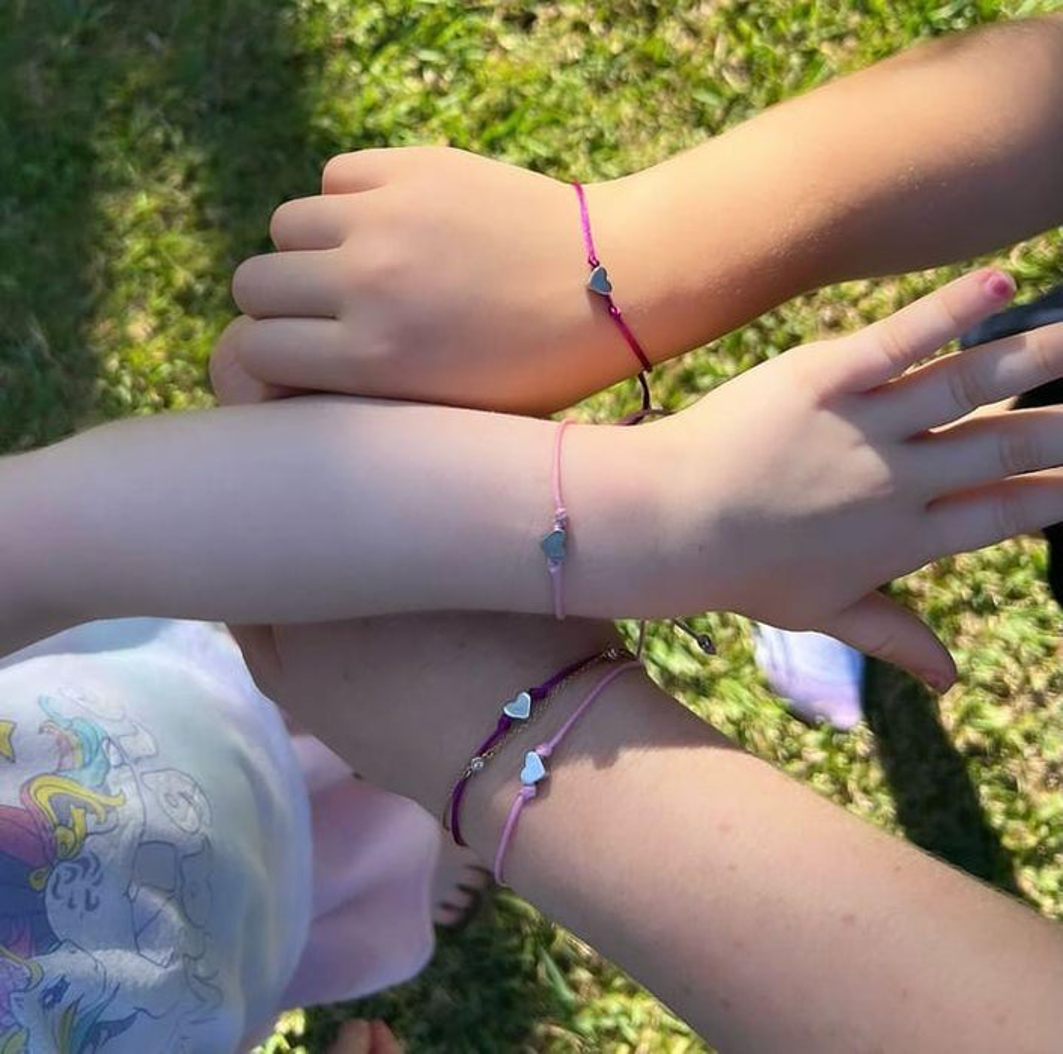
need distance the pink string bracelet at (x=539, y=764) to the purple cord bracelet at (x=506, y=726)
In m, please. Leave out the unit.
0.013
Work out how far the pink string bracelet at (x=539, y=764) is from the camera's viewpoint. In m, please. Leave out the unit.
0.396
